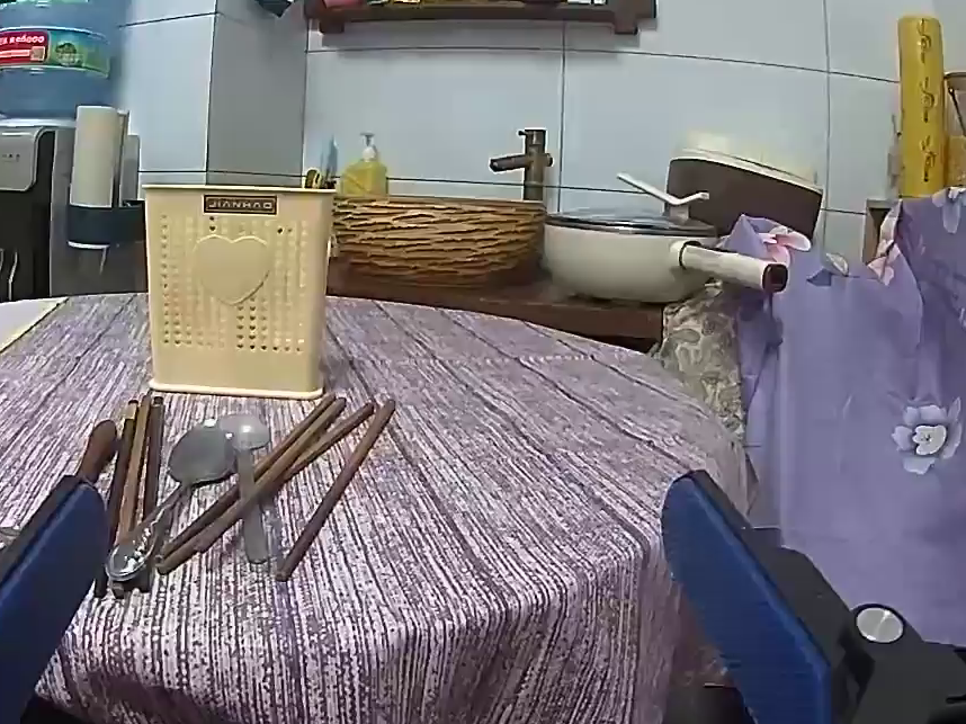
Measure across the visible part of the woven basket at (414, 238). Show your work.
True span ≈ 13.5 cm
Edges: (435, 282), (439, 197)
Span in the image = √((439 - 435)² + (282 - 197)²) = 85 px
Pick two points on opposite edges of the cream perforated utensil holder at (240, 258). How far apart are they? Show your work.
True span ≈ 13.0 cm
Edges: (148, 289), (324, 293)
Span in the image = √((324 - 148)² + (293 - 289)²) = 176 px
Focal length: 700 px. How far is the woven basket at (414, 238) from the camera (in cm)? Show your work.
Distance from the camera = focal length × true span / span in the image = 700 × 13.5 / 85 = 111.2 cm
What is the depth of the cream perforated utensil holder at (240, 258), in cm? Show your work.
Distance from the camera = focal length × true span / span in the image = 700 × 13.0 / 176 = 51.7 cm
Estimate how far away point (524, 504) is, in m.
0.340
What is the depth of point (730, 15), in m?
1.255
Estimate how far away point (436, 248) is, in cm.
108.0
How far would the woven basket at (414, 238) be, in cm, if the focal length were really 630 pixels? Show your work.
Distance from the camera = focal length × true span / span in the image = 630 × 13.5 / 85 = 100.1 cm
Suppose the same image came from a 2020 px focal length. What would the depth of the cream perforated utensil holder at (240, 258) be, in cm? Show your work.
Distance from the camera = focal length × true span / span in the image = 2020 × 13.0 / 176 = 149.2 cm
